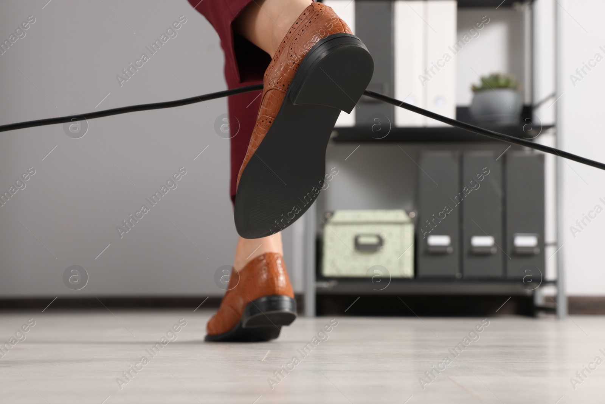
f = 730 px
need width of the green storage box
A rough figure will do. Answer in a sentence.
The green storage box is roughly 0.2 m across.
need width of the gray binder @ [525, 217]
A rough figure will do. Answer in a sentence.
The gray binder @ [525, 217] is roughly 0.1 m across.
Along whichever side is longest, how long is the gray binder @ [525, 217]? A rough figure will do. Answer in a sentence.
The real-world length of the gray binder @ [525, 217] comes to approximately 0.3 m.
Compute the depth of the gray plant pot in camera coordinates. A rough figure will do. Answer in a sentence.
The range from the camera to the gray plant pot is 1.8 m.
